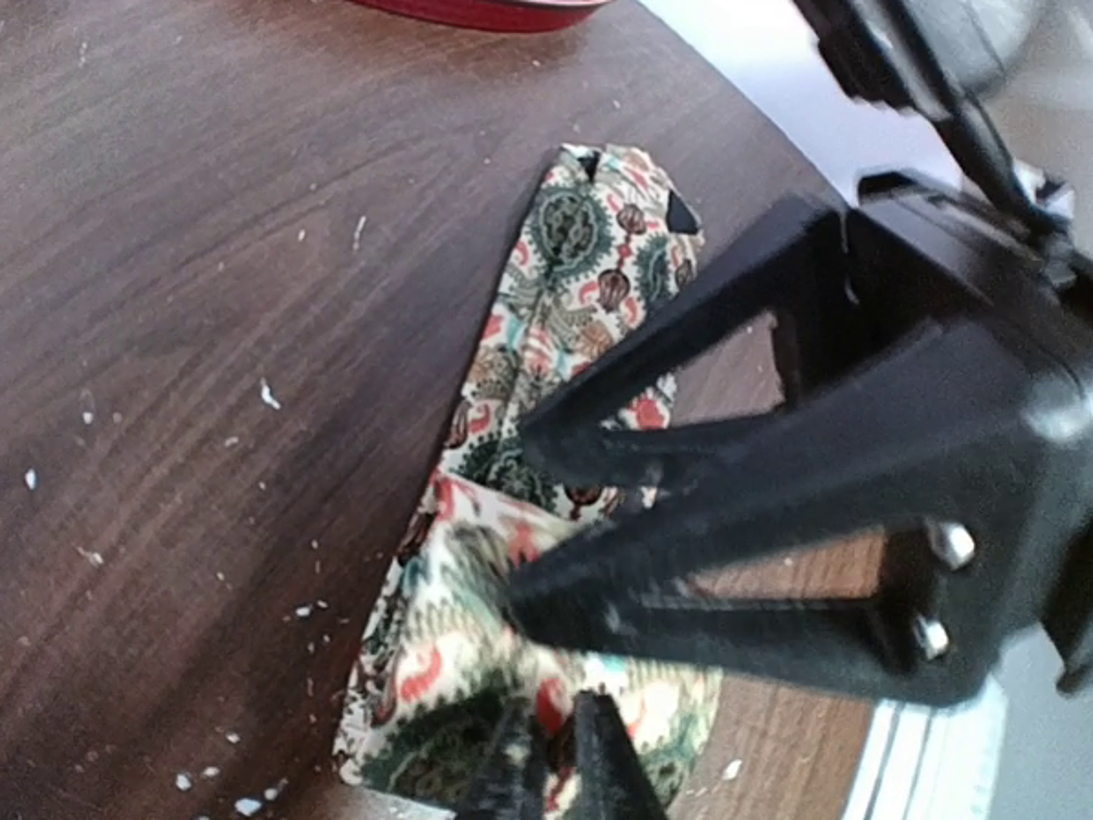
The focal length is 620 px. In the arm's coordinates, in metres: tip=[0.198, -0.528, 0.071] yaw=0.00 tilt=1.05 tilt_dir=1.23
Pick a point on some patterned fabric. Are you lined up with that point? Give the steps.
Patterned fabric: pixel (598, 257)
Going straight down, the gripper lands at: (562, 718)
Gap right in the image ≈ 0.039 m
Gap up in the image ≈ 0.153 m
Image right, in the arm's axes = (cos(yaw), sin(yaw)) = (cos(0.00), sin(0.00)) = (1.000, 0.000)
Image up, in the arm's axes = (-sin(yaw), cos(yaw)) = (0.000, 1.000)
Move = gap right * image right + gap up * image up = 0.039 * (1.000, 0.000) + 0.153 * (0.000, 1.000) = (0.039, 0.153) m
New position = tip + move = (0.198, -0.528) + (0.039, 0.153) = (0.237, -0.375) m
Distance to move = sqrt(0.039^2 + 0.153^2) = 0.158 m
Lined up (within 0.02 m)? 0.158 >= 0.02, so no
